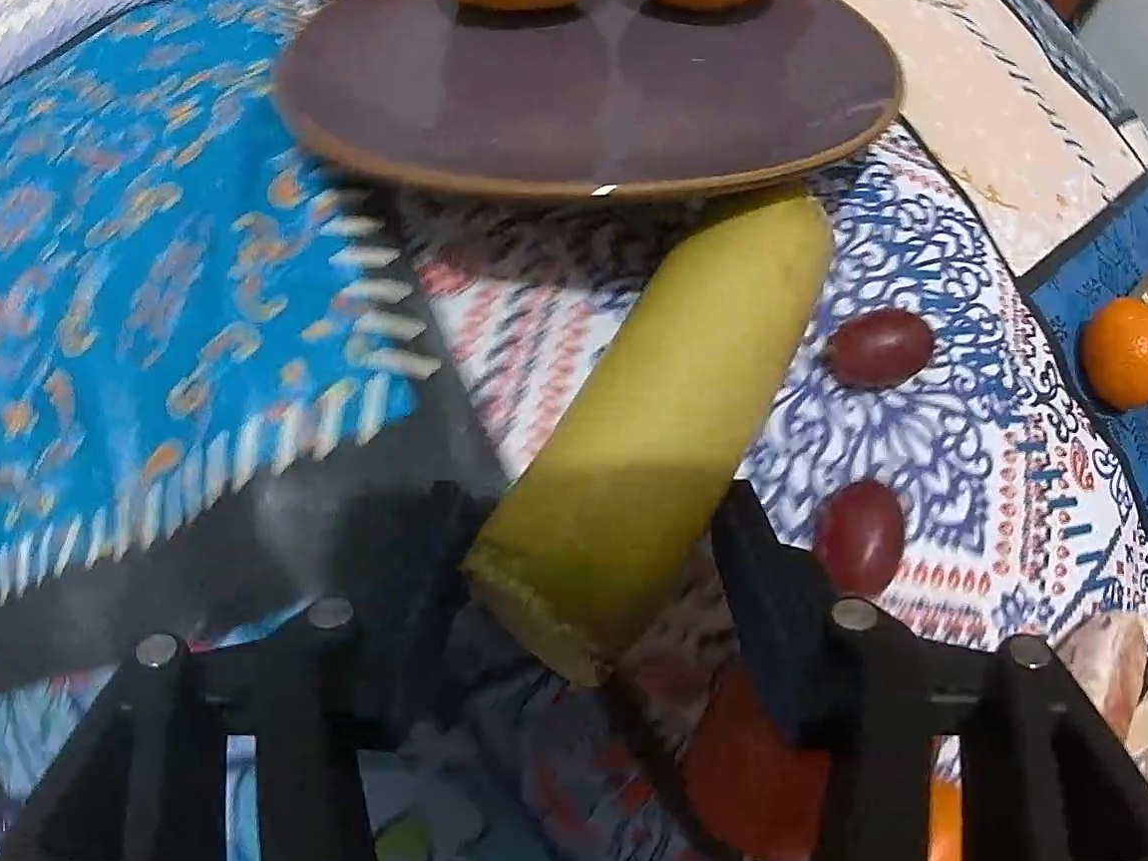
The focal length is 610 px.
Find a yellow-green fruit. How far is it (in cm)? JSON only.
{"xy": [579, 555], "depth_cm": 9.6}
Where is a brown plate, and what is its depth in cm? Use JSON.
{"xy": [612, 96], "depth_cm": 17.6}
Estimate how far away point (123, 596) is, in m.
0.105
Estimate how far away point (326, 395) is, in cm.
12.8
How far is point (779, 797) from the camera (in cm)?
7.6
